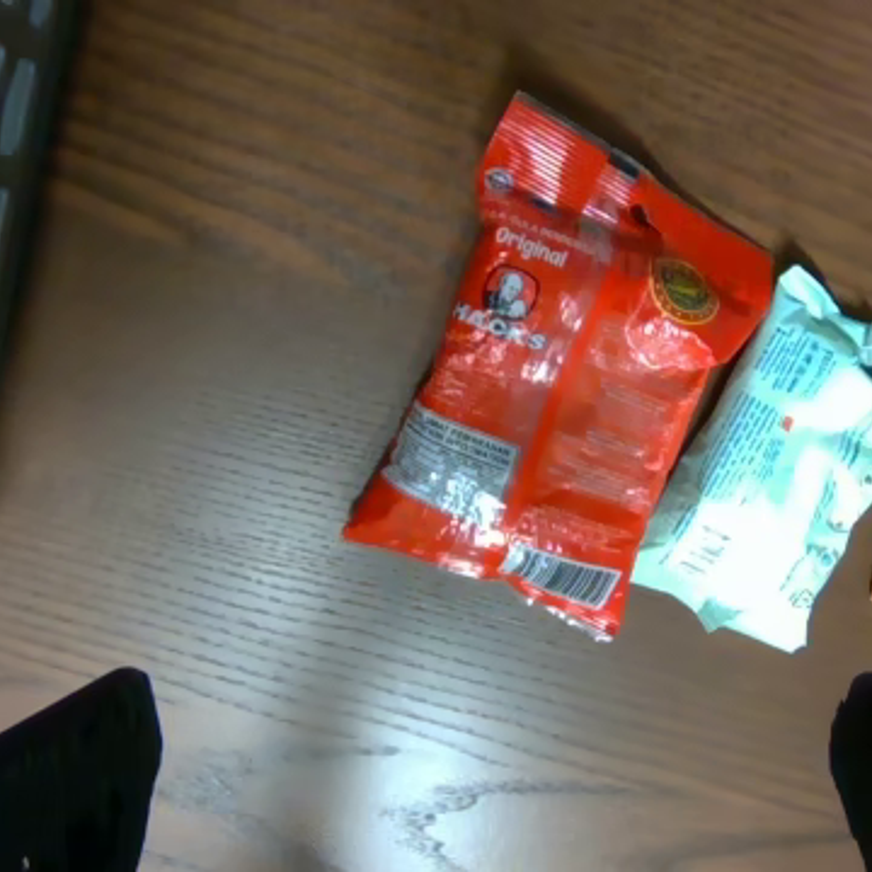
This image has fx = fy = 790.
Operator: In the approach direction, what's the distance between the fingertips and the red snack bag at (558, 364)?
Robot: Around 17.7 cm
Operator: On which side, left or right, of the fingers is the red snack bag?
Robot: Right
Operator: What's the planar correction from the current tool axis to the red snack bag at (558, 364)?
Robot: 2.4 cm right, then 2.2 cm down
